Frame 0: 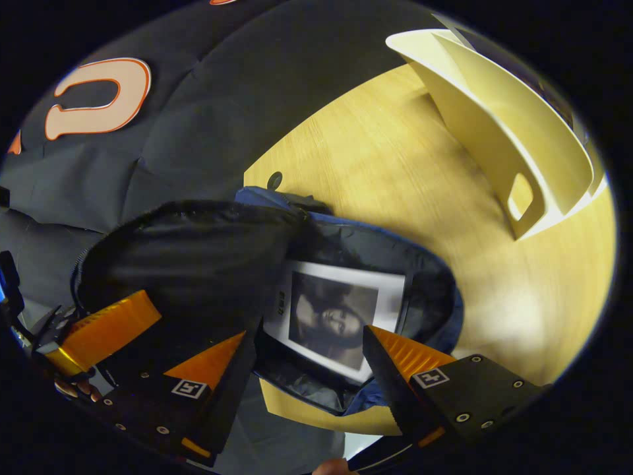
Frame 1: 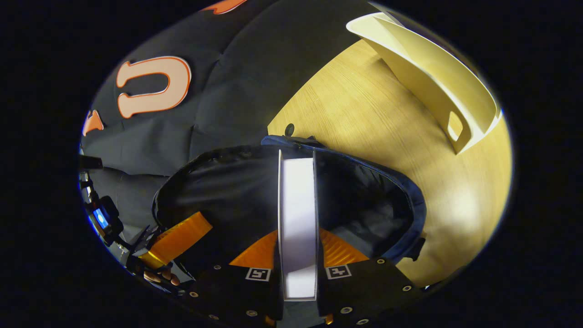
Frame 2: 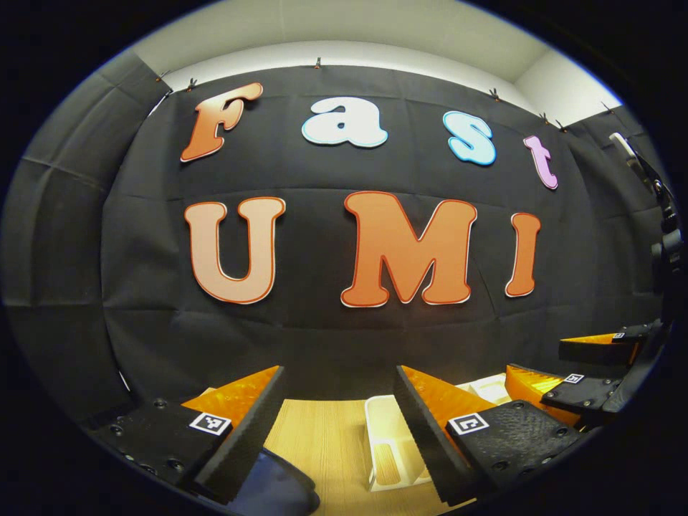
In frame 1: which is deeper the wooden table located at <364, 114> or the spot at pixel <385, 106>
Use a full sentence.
From the camera's viewpoint, the farther of the wooden table located at <364, 114> and the spot at pixel <385, 106> is the wooden table located at <364, 114>.
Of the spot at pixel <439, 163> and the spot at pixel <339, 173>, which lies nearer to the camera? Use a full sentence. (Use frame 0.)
Looking at the spot at pixel <439, 163> and the spot at pixel <339, 173>, the camera sits closer to the spot at pixel <439, 163>.
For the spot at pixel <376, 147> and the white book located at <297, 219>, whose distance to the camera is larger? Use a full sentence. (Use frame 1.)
Ranking the spot at pixel <376, 147> and the white book located at <297, 219> by depth, the farther comes out as the spot at pixel <376, 147>.
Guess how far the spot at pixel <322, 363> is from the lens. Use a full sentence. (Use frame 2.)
The spot at pixel <322, 363> appears at a camera distance of 22.9 in.
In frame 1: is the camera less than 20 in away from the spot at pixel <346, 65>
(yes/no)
yes
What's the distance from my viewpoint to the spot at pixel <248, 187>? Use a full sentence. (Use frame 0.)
Measured from the camera, the spot at pixel <248, 187> is 12.9 in away.
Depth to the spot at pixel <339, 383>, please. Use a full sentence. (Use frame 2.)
The distance from the camera to the spot at pixel <339, 383> comes out to 23.5 in.
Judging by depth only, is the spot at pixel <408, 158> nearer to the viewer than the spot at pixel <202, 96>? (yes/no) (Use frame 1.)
yes
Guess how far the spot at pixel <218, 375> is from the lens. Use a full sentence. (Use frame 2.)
The camera depth at the spot at pixel <218, 375> is 22.2 in.
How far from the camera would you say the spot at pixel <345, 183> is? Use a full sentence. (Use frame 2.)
The image puts the spot at pixel <345, 183> at a depth of 20.6 in.
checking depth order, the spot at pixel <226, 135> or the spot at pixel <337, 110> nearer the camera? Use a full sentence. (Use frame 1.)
Looking at the spot at pixel <226, 135> and the spot at pixel <337, 110>, the camera sits closer to the spot at pixel <337, 110>.
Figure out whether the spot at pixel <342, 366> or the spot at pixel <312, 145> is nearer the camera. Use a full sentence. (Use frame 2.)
Looking at the spot at pixel <312, 145> and the spot at pixel <342, 366>, what sits nearer the lens is the spot at pixel <312, 145>.
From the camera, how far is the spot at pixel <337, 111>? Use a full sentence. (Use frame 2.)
Looking through the camera, the spot at pixel <337, 111> is about 20.3 in away.
